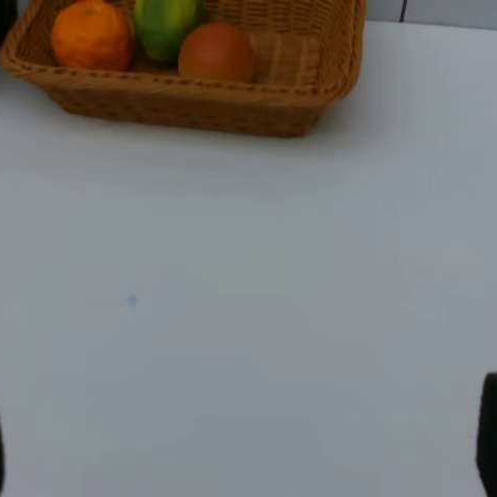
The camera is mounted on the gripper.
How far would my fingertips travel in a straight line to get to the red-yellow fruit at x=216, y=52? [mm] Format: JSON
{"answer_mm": 433}
